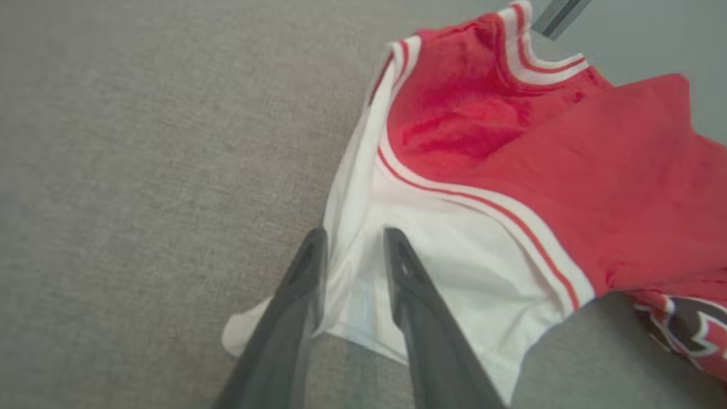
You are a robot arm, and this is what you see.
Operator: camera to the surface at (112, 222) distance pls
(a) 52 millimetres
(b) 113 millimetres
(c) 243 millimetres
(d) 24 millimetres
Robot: (b)
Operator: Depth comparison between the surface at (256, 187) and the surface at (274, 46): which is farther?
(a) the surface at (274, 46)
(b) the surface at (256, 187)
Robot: (a)
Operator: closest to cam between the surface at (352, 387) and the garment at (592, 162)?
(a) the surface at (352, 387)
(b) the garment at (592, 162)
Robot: (a)
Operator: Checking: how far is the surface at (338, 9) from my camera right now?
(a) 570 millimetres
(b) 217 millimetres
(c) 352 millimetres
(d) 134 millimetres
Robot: (b)
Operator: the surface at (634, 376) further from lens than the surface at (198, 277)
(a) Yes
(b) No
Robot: (a)
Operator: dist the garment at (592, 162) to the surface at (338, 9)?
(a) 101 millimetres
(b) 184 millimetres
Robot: (b)
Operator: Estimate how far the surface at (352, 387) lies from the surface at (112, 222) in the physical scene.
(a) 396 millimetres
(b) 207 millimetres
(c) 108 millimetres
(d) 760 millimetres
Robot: (c)
